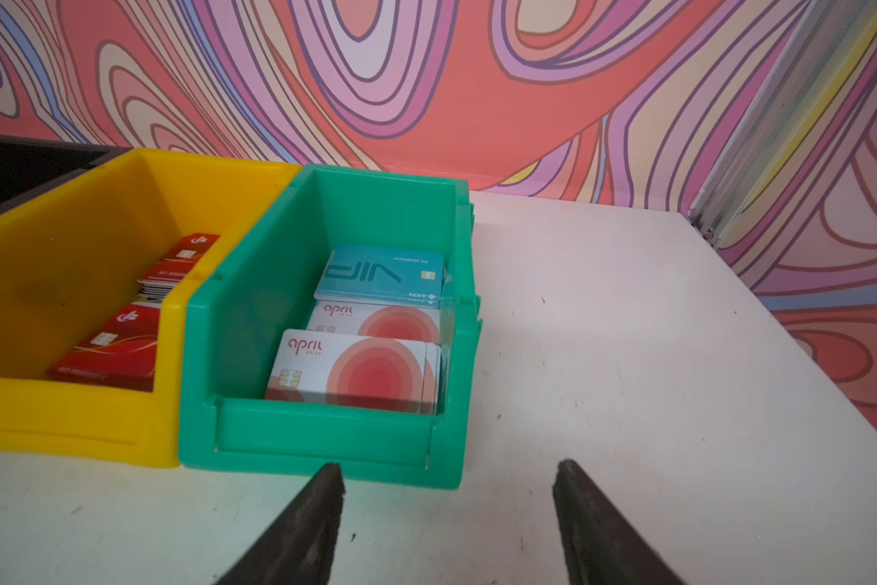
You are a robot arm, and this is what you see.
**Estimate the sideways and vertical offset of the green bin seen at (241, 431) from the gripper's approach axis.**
left: 8.8 cm, then down: 2.5 cm

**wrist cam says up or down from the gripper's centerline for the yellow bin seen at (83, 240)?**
up

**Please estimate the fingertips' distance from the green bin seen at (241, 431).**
about 10.0 cm

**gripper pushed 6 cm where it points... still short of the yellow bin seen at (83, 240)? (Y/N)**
Y

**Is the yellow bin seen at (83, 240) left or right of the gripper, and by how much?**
left: 21.8 cm

